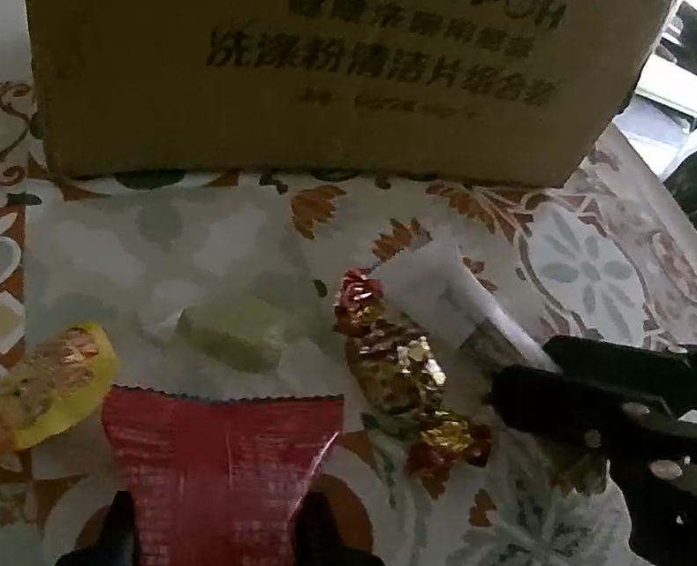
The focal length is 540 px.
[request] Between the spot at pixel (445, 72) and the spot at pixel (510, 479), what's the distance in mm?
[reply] The vector from the spot at pixel (445, 72) to the spot at pixel (510, 479) has a length of 135 millimeters.
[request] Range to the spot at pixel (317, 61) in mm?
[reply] The spot at pixel (317, 61) lies at roughly 164 millimeters from the camera.
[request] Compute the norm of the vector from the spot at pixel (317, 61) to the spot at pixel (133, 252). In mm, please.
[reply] Straight-line distance, the spot at pixel (317, 61) to the spot at pixel (133, 252): 85 millimeters.
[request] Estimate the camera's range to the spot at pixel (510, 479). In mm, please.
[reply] From the lens, the spot at pixel (510, 479) is about 155 millimeters away.
